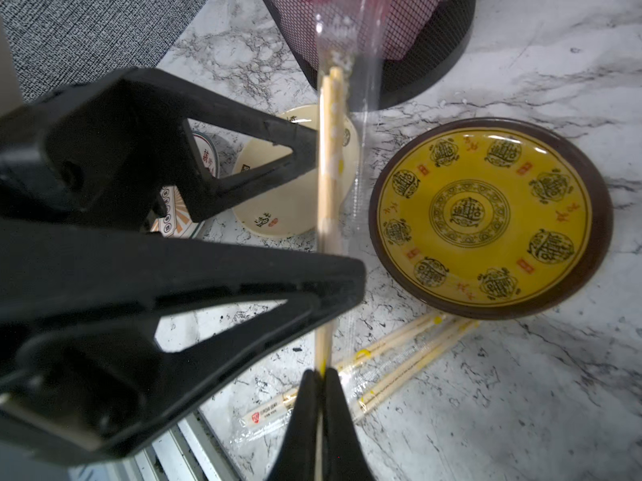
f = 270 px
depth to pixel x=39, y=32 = 46.4 cm
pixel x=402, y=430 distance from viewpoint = 18.4 cm
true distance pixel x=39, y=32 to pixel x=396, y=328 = 73.4 cm
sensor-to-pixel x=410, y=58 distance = 25.1 cm
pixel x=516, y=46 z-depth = 25.4 cm
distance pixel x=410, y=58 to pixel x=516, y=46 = 10.3 cm
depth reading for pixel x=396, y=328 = 20.8 cm
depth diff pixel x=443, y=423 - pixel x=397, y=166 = -6.4 cm
